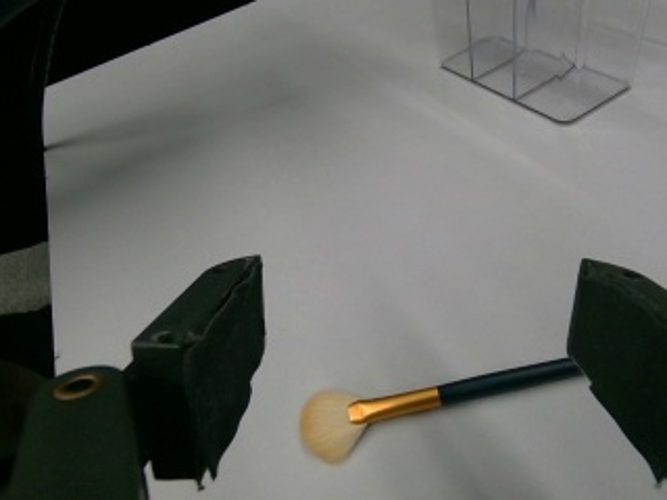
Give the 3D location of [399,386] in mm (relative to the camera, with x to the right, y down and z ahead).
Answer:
(27, 55, 180)

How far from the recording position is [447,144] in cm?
27.6

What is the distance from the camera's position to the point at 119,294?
0.269m

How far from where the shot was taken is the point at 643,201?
0.672ft

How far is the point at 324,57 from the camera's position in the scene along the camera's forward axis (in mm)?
408

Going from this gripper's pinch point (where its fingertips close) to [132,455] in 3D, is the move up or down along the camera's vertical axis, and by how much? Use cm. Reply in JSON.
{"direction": "down", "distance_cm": 1.7}

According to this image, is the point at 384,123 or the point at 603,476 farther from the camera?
the point at 384,123

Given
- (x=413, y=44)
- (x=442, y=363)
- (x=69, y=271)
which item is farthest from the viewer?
(x=413, y=44)

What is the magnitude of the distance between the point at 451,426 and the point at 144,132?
1.159 feet

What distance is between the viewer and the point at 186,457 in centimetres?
7.3

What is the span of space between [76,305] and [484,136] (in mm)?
261

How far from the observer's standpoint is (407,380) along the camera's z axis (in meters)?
0.181

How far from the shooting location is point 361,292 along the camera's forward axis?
8.59 inches

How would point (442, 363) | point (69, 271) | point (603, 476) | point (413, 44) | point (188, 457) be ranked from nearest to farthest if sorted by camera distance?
point (188, 457) < point (603, 476) < point (442, 363) < point (69, 271) < point (413, 44)

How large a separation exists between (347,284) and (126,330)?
0.397 ft

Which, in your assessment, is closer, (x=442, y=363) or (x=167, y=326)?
(x=167, y=326)

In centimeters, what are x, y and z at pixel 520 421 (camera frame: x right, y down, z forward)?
(6.7, 6.2, 15.7)

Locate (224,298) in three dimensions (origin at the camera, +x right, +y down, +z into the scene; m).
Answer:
(-0.020, 0.009, 0.084)

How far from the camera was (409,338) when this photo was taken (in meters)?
0.194

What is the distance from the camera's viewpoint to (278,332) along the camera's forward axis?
21.7cm

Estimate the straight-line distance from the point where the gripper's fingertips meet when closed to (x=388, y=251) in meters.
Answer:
0.120

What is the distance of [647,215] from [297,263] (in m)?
0.173

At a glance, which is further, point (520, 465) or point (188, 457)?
point (520, 465)

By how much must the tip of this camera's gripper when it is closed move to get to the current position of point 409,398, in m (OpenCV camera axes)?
(0.010, 0.050, 0.059)

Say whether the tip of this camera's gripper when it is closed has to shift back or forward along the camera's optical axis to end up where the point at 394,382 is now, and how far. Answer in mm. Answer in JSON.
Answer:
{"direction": "forward", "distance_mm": 71}

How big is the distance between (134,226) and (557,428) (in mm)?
275

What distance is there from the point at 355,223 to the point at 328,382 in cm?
9.4
